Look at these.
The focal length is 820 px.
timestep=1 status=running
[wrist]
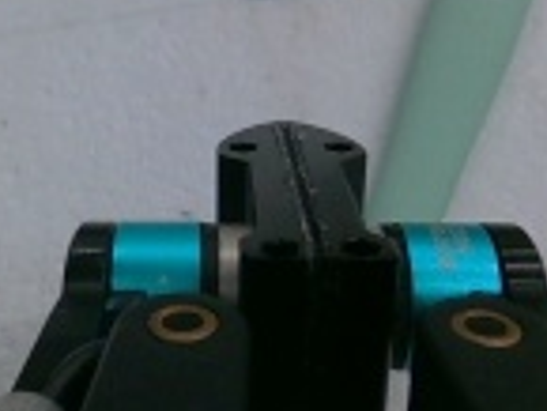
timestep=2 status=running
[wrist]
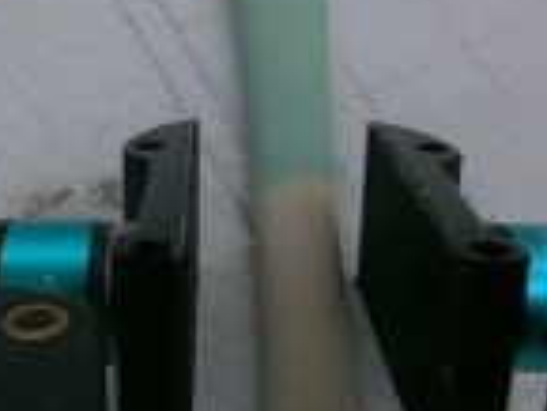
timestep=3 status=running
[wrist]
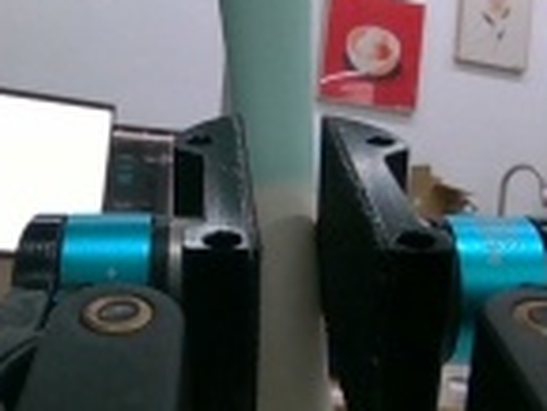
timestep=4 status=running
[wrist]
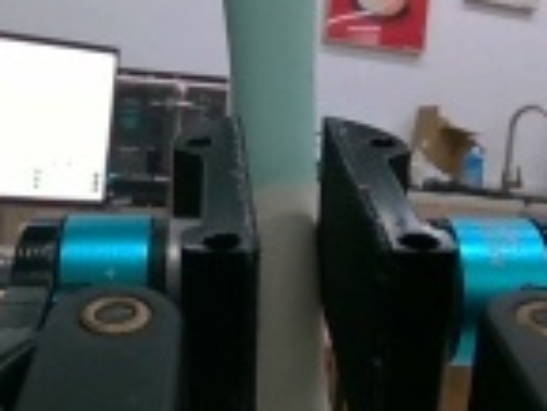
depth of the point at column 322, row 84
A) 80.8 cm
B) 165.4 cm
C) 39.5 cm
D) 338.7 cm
D)
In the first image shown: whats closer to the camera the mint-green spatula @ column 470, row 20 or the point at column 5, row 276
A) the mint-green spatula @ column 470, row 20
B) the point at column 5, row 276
B)
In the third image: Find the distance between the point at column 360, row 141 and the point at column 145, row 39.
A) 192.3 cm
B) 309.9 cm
B)
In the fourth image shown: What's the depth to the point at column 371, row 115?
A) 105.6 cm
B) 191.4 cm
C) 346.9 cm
C)
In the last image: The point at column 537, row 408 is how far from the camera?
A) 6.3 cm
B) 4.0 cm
A)
